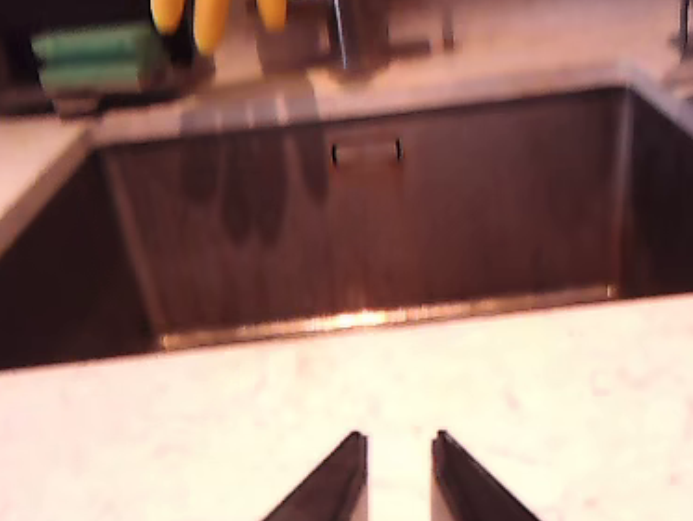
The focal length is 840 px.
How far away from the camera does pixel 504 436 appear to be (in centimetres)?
27.0

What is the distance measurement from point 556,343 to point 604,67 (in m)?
0.436

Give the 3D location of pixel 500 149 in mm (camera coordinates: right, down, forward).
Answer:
(131, -94, 716)

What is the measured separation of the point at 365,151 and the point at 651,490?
0.510 metres

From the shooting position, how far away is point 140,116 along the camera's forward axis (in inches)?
27.85

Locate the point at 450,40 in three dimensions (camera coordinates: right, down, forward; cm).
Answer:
(9.7, -20.5, 78.7)

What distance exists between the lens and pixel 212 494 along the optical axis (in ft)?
0.869

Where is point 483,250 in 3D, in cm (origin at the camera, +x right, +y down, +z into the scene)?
(12.4, -0.9, 75.4)

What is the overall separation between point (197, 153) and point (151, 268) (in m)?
0.119

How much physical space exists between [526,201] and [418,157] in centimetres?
10.4

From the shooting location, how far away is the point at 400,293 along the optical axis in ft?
2.536

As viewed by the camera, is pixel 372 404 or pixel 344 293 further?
pixel 344 293

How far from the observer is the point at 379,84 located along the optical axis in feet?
2.324

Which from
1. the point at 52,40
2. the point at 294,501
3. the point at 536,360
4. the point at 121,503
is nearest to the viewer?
the point at 294,501

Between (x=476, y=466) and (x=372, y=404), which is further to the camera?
(x=372, y=404)

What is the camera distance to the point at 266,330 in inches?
30.74

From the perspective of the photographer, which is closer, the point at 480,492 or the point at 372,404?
the point at 480,492

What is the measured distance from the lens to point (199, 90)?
751mm

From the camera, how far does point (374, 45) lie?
744mm

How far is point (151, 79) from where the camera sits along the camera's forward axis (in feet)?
2.313

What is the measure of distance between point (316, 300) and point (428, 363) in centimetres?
46.8

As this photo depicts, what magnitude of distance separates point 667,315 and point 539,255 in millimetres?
437

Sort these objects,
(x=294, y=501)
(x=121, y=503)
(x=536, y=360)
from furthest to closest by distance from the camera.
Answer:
(x=536, y=360)
(x=121, y=503)
(x=294, y=501)
